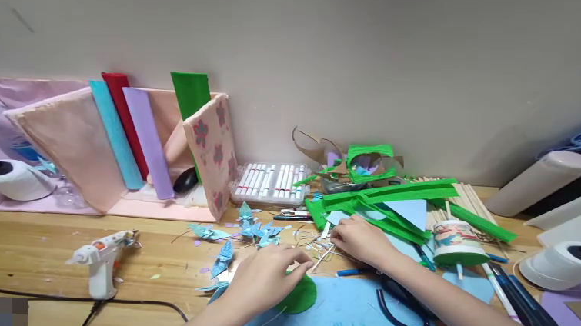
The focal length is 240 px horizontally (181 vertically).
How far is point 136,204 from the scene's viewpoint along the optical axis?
482 millimetres

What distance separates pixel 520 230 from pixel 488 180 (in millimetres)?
154

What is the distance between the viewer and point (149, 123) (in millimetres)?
448

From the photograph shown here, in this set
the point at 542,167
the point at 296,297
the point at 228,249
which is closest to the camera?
the point at 296,297

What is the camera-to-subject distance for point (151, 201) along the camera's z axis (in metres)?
0.488

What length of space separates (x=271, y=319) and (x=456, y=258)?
0.300 metres

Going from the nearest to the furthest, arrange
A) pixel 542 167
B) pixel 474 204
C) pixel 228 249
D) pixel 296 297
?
pixel 296 297, pixel 228 249, pixel 542 167, pixel 474 204

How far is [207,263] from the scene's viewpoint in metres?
0.365

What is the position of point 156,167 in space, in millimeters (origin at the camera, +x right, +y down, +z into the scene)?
(-248, 15, 454)

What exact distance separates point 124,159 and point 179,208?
160 millimetres

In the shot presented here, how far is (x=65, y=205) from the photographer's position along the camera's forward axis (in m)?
0.476

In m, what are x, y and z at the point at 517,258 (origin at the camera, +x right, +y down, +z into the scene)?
(0.395, 0.219, 0.385)

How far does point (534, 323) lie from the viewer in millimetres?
280

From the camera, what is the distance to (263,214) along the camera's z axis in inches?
18.54

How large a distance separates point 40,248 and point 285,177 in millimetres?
472

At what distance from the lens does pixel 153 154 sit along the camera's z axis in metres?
0.453

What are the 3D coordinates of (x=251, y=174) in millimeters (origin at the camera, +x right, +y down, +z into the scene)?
(-84, 37, 527)

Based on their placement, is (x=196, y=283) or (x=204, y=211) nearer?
(x=196, y=283)

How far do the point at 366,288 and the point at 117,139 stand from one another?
545mm

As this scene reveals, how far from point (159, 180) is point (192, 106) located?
194 mm

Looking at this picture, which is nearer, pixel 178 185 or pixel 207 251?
pixel 207 251

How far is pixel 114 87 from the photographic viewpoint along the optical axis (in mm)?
432
